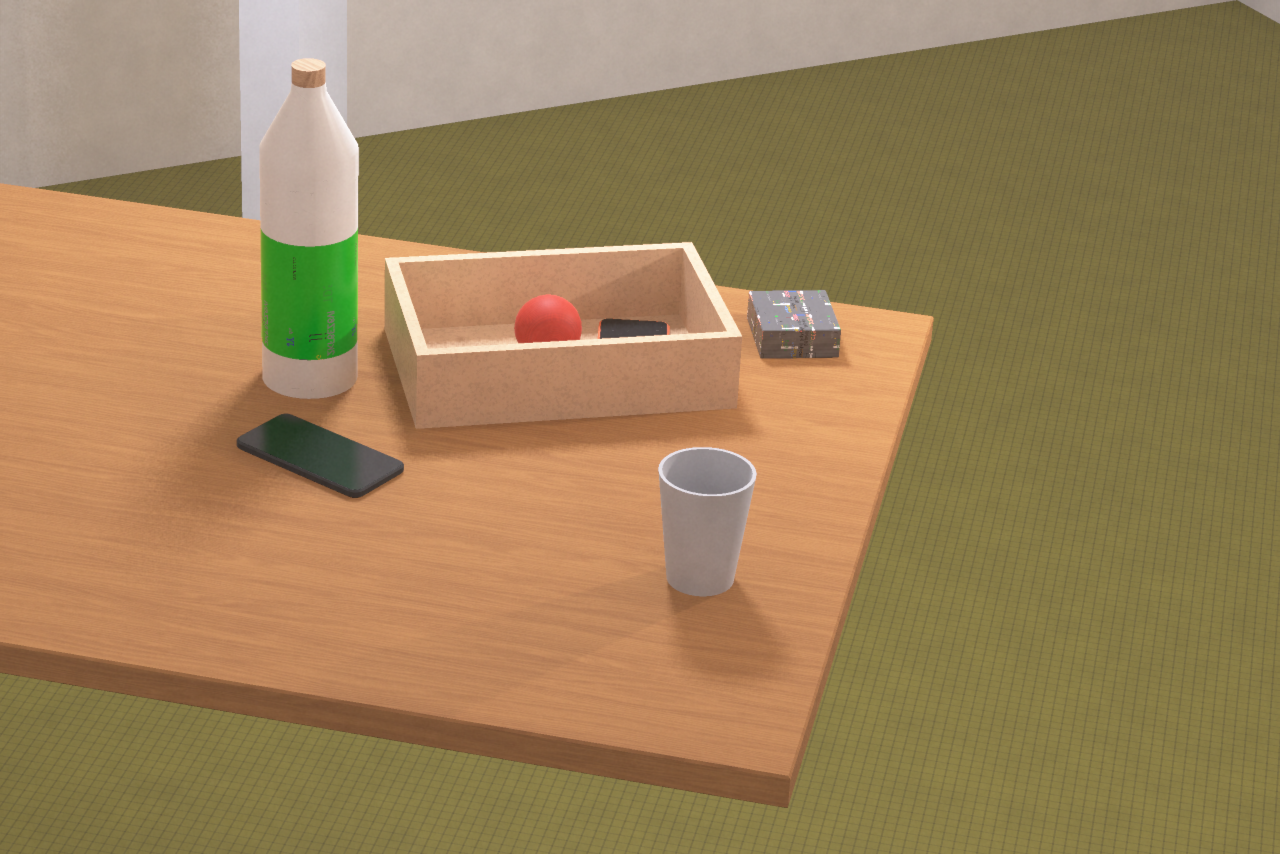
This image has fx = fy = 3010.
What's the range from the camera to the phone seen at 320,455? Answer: The depth is 265 cm.
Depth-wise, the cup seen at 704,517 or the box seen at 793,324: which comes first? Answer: The cup is closer to the camera.
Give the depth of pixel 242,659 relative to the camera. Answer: Its depth is about 238 cm.
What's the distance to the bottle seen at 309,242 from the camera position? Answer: I'd estimate 268 cm.
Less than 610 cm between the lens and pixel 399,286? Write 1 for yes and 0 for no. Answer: 1
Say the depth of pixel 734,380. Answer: Pixel 734,380 sits about 277 cm away.
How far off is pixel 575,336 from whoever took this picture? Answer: It's about 282 cm away.
